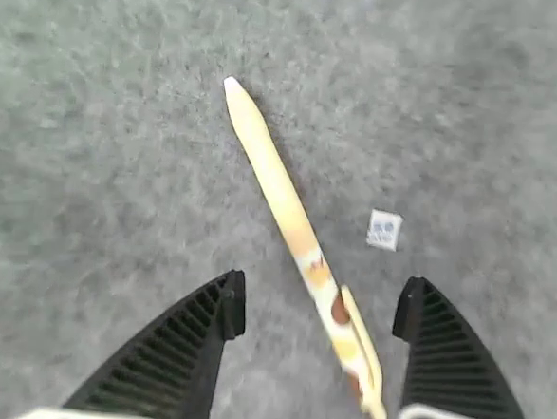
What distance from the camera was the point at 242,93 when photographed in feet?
0.51

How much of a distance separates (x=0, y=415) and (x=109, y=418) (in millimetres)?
113

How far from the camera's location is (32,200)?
0.15 m

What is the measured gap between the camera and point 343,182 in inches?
6.62

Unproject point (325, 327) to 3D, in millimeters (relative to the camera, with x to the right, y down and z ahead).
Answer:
(18, 45, 162)

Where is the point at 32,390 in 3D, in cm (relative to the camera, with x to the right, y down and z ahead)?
(-8.8, 6.5, 15.3)

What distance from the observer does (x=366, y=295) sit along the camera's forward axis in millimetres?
172

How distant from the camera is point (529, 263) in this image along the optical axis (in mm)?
184

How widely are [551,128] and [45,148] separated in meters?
0.20

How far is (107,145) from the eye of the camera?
0.15m

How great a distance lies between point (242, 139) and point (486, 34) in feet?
0.36

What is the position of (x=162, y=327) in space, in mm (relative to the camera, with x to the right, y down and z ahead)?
(-28, 28, 103)

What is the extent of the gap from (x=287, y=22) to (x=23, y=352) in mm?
153

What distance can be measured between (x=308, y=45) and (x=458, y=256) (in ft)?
0.34

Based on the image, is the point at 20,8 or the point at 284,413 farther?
the point at 284,413

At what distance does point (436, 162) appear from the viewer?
174 mm

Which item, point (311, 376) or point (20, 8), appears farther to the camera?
point (311, 376)

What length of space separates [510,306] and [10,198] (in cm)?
20.0

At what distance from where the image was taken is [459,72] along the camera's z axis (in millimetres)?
174

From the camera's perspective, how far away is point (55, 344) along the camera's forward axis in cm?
15.4

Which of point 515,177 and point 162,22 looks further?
point 515,177
